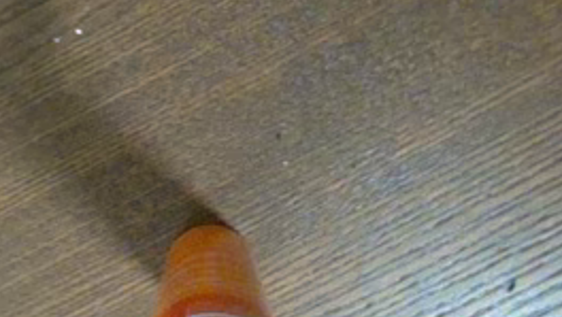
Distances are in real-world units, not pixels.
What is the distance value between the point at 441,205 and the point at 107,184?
100 mm

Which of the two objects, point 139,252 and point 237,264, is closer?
point 237,264

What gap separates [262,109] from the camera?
0.21 metres

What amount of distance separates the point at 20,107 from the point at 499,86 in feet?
0.47

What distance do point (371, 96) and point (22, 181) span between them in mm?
107

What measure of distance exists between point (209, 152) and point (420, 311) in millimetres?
80

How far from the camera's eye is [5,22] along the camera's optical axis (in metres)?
0.20

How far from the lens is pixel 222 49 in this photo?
20.3cm

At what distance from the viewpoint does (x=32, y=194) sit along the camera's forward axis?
0.658 ft

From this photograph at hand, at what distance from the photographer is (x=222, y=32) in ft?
0.66

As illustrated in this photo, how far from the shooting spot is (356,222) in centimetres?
21.2

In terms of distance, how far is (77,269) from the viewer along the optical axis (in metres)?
0.20

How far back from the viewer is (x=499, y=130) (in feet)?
0.70

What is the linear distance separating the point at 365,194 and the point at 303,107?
3.2 cm

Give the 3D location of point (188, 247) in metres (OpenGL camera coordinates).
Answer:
(-0.025, -0.024, -0.186)

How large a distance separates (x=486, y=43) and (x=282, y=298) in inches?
3.80

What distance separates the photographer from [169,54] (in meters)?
0.20

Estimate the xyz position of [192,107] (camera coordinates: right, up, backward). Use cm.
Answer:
(-2.7, 1.5, -20.3)

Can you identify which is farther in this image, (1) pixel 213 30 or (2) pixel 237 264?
(1) pixel 213 30

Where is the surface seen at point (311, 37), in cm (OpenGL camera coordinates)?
(0.8, 3.6, -20.5)

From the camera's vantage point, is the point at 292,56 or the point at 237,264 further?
the point at 292,56
